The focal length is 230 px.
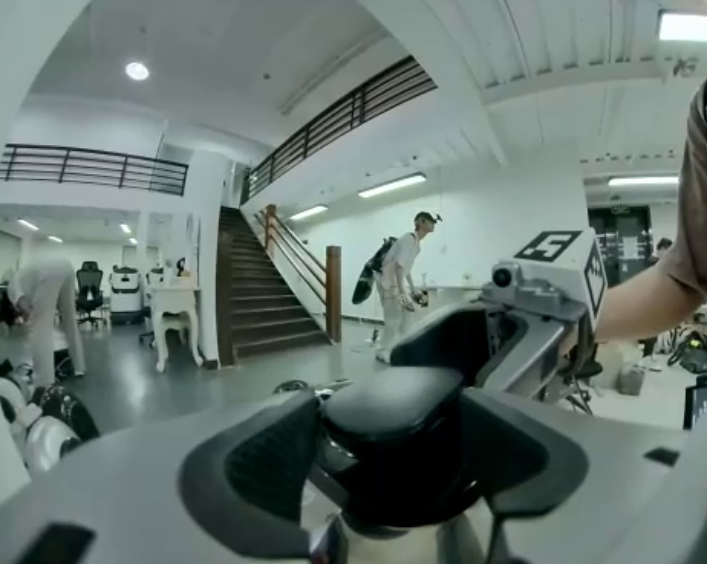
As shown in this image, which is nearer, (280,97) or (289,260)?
(289,260)

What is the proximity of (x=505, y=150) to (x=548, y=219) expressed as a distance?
112.6 centimetres

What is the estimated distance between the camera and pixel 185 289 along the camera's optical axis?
1999 mm

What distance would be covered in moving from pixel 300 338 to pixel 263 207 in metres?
3.41

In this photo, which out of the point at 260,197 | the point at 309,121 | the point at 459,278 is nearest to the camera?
the point at 459,278

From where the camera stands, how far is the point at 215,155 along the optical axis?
7.041ft

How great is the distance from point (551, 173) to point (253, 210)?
5846 millimetres

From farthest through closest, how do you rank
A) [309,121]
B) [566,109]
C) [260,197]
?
[260,197]
[309,121]
[566,109]

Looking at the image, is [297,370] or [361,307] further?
[361,307]

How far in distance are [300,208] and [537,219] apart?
15.384 ft

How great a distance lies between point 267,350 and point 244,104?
619.8 cm

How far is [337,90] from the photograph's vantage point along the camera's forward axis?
402.0 cm

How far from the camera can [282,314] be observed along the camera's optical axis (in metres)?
3.14

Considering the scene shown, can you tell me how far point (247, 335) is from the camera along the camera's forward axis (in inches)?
101.03

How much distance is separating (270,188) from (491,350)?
5130 mm

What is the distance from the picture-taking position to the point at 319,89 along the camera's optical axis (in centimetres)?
433.5

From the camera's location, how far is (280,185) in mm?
4261

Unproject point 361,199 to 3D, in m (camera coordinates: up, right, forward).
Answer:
(1.651, 0.145, 4.442)

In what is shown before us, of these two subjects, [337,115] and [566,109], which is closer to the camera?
[566,109]

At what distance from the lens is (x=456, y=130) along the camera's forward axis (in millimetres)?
2218

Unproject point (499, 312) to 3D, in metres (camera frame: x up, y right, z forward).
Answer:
(-0.026, 0.122, 0.169)

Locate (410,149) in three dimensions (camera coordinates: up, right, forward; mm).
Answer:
(1768, 718, 2714)

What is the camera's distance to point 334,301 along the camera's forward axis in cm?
301.6
